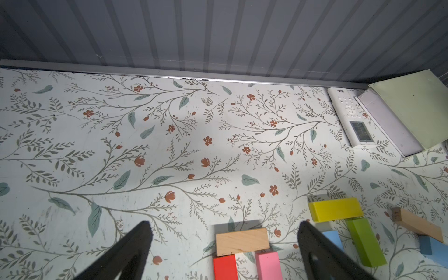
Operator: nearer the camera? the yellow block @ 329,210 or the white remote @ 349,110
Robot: The yellow block.
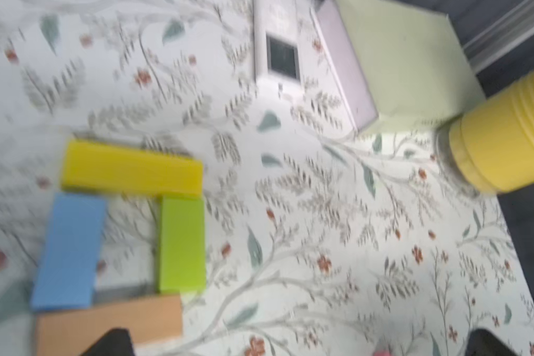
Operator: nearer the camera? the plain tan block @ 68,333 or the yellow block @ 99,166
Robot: The plain tan block.
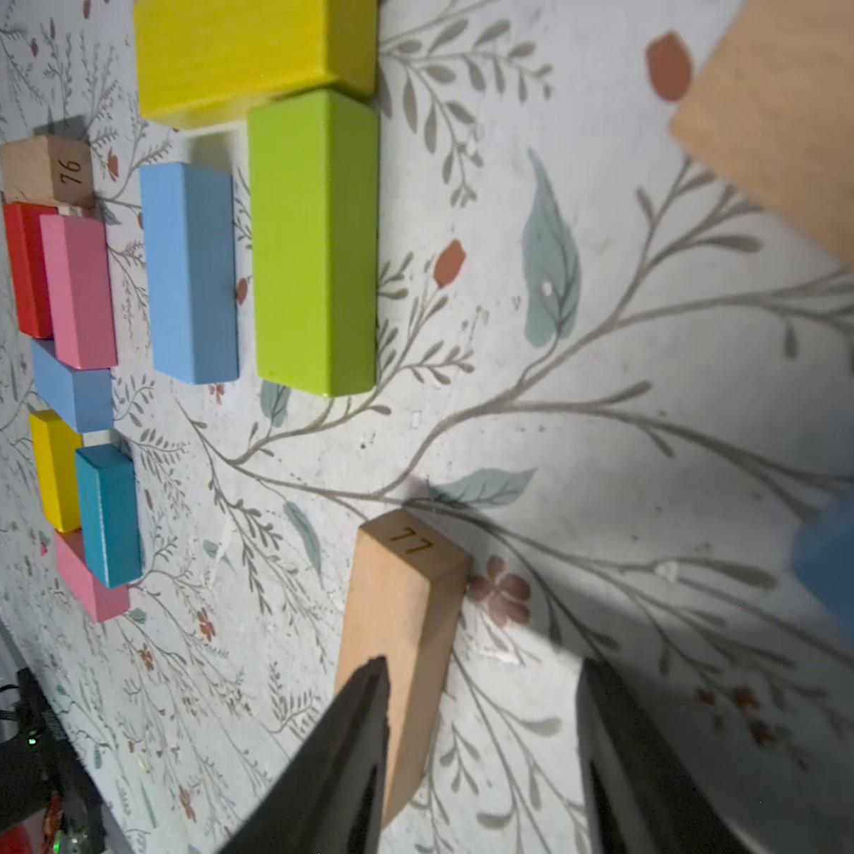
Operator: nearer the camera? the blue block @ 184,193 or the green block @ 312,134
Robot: The green block.
